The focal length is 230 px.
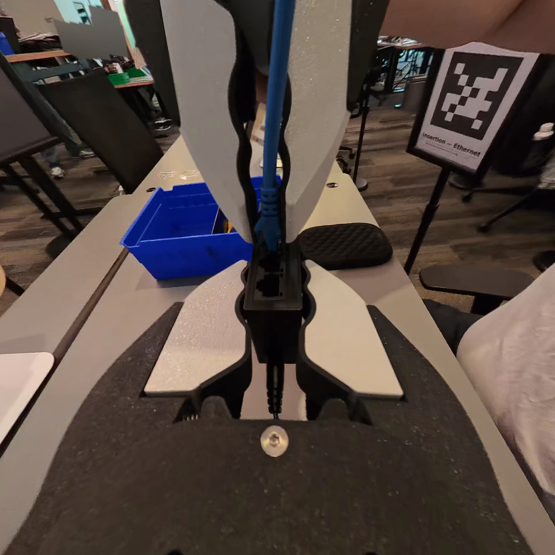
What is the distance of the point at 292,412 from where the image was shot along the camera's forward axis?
11.17 inches

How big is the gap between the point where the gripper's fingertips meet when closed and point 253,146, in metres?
1.068

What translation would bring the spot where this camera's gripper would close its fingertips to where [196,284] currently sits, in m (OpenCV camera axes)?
(-0.156, 0.021, 0.308)

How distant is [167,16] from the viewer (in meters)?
0.082

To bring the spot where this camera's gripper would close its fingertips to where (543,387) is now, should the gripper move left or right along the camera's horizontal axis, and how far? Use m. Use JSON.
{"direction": "right", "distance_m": 0.296}

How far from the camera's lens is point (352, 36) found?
79mm

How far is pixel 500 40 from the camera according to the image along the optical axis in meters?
0.239

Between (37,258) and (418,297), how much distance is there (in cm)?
251.5

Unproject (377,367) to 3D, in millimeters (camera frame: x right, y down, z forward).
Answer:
(30, 27, 70)

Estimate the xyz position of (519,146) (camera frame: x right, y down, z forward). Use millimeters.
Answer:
(1279, -691, 1233)

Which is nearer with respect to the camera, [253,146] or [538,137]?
[253,146]

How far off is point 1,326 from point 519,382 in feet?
2.635

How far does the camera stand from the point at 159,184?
0.875m

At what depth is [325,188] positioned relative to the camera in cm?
67.2

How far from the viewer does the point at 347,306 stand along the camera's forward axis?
0.093 meters

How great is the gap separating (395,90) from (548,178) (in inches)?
177.47

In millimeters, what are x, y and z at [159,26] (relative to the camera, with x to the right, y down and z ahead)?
(-42, -89, 83)

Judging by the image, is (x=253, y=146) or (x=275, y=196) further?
(x=253, y=146)

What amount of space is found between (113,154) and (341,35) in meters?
1.303

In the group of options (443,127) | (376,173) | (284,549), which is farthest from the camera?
(376,173)

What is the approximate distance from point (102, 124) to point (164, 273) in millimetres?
1038

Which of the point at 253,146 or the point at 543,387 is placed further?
the point at 253,146

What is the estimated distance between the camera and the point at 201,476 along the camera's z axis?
0.144ft

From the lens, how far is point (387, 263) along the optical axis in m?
0.447

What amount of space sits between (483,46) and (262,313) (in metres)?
0.789

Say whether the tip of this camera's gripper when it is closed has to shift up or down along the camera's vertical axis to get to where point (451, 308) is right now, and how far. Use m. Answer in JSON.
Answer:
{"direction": "down", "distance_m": 0.078}

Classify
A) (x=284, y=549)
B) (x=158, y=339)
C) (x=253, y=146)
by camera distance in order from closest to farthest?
(x=284, y=549), (x=158, y=339), (x=253, y=146)
